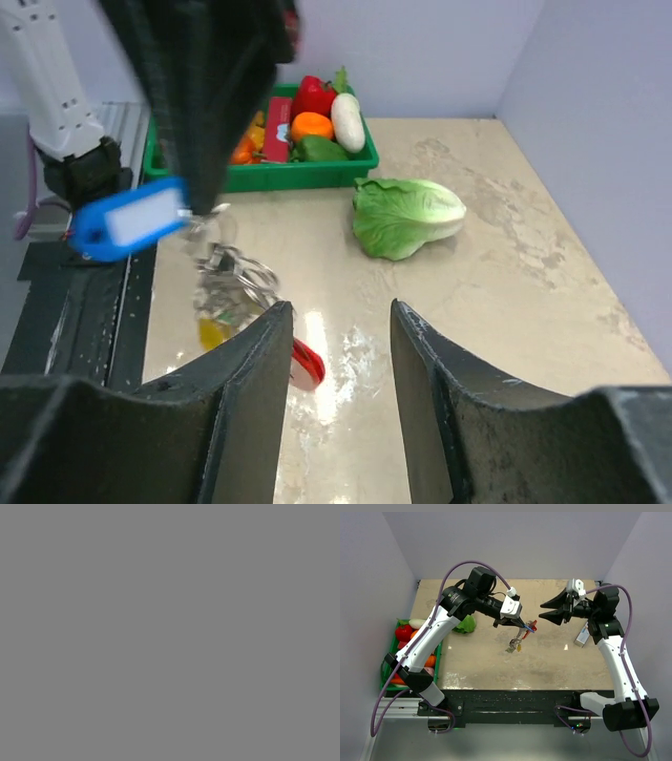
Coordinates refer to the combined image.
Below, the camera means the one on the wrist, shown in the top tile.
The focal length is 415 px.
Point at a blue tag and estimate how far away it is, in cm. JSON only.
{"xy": [127, 220], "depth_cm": 14.9}
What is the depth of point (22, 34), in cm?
38.6
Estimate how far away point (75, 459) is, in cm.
3.5
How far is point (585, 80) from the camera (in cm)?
69.8
